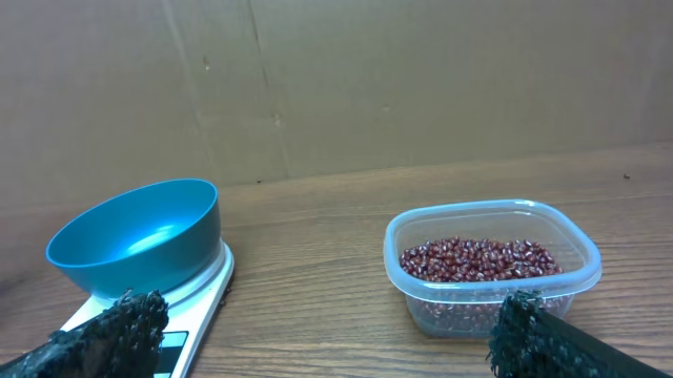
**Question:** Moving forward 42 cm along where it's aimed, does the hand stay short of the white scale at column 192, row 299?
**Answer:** No.

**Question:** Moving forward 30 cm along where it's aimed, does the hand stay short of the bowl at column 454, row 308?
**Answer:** No.

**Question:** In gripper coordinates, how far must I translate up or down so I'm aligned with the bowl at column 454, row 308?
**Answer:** The TCP, moving up or down in the gripper frame to center on the bowl at column 454, row 308, needs to go 11.6 cm down.

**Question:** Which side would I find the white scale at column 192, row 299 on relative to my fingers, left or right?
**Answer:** I'd say left.

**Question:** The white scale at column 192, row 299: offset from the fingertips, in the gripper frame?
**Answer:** It's 14.4 cm to the left, 17.6 cm down and 19.4 cm forward in the gripper's frame.

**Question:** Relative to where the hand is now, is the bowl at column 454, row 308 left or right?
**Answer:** Confirmed: right.

